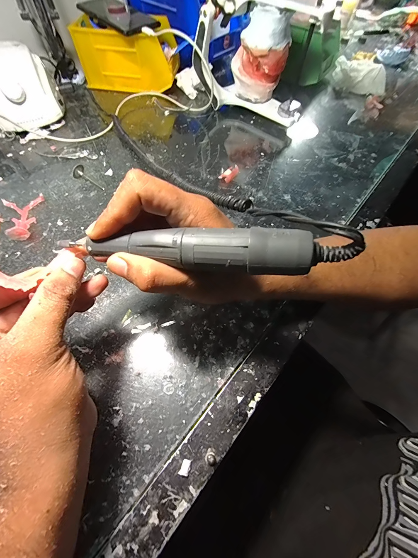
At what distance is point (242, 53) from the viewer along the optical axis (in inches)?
14.88

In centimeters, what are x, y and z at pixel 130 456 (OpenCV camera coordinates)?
(-6.2, 14.0, 18.9)

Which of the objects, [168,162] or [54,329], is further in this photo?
[168,162]

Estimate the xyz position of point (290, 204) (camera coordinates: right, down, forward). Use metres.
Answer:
(0.114, -0.105, 0.334)

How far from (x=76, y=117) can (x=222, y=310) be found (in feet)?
1.433

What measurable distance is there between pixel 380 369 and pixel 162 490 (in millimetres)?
1121

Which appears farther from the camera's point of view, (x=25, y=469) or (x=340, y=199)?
(x=340, y=199)

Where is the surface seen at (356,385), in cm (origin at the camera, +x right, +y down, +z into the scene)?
(62.5, 45.1, 100.8)

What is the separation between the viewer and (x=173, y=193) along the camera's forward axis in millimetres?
145

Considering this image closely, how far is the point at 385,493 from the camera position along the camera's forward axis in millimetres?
225

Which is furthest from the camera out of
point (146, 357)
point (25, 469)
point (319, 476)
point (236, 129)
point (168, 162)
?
point (236, 129)

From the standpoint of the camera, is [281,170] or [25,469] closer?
[25,469]

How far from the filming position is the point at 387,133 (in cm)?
43.0

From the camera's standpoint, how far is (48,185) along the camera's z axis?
0.338 meters

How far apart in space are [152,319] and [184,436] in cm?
10.8

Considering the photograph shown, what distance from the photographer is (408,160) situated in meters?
0.404

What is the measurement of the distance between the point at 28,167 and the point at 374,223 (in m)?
0.501

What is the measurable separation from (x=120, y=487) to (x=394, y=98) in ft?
2.543

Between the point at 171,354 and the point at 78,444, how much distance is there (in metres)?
0.103

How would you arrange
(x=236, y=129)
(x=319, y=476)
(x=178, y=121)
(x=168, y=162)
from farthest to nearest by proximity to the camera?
(x=236, y=129) → (x=178, y=121) → (x=168, y=162) → (x=319, y=476)

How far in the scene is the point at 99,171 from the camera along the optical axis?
0.357 metres

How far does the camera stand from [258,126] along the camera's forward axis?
440mm

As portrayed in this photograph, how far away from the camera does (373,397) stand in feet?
3.211
